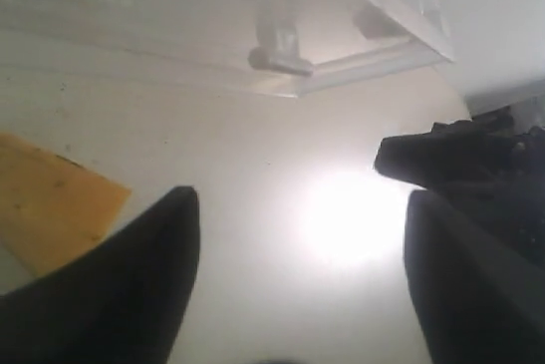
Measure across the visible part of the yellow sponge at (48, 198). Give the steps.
Physical span ≈ 5.0 cm
Edge pixels: (19, 262), (67, 159)
Apparent span = √((67 − 19)² + (262 − 159)²) = 114 px
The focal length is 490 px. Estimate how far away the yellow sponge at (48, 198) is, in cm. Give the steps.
Distance from the camera = focal length × physical span / apparent span = 490 × 5.0 / 114 = 21.5 cm
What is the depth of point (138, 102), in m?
0.343
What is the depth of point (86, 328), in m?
0.059
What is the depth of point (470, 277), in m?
0.083
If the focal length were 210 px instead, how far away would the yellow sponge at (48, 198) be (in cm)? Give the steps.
Distance from the camera = focal length × physical span / apparent span = 210 × 5.0 / 114 = 9.2 cm
